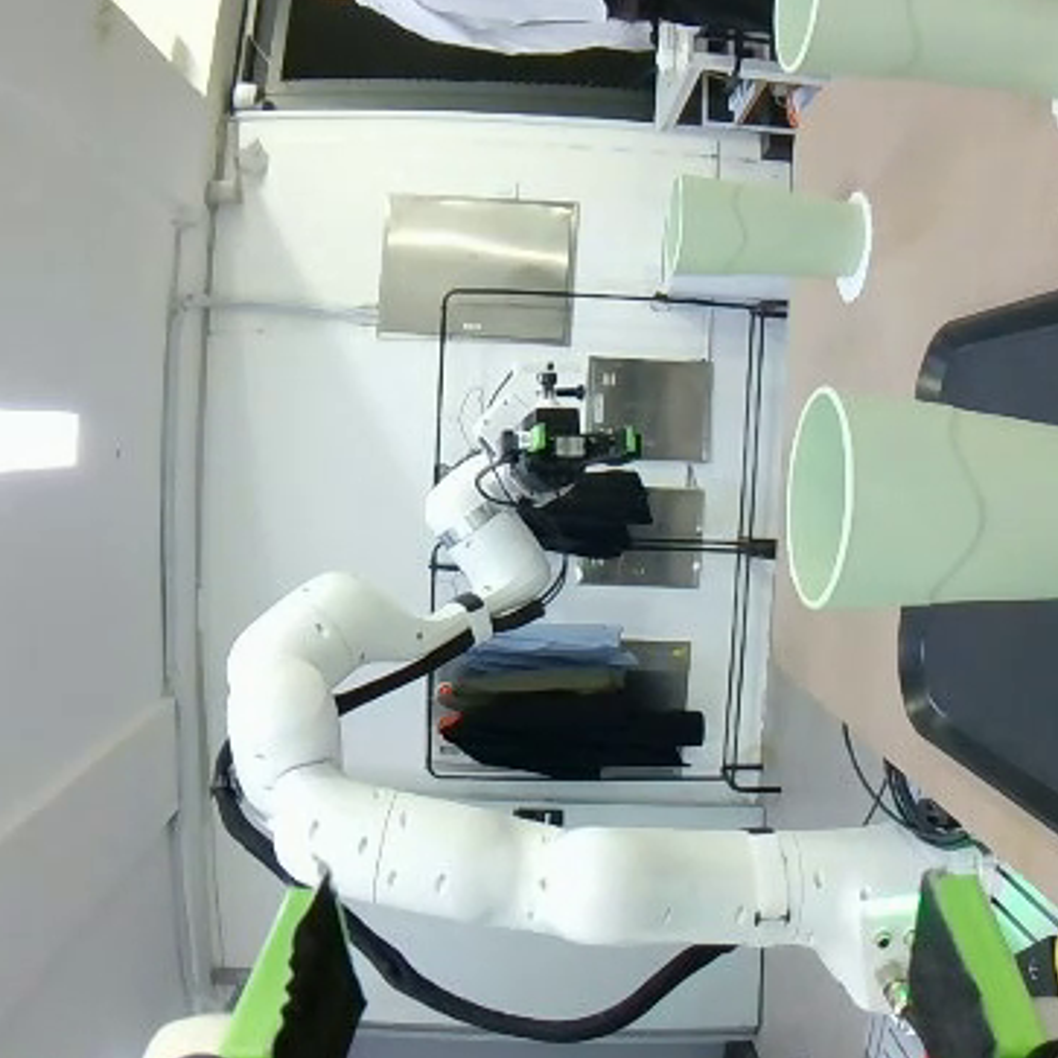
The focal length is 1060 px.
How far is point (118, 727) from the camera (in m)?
3.606
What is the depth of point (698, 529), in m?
4.105
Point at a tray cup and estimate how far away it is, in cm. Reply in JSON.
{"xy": [998, 502], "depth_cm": 37.6}
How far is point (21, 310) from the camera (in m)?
2.667
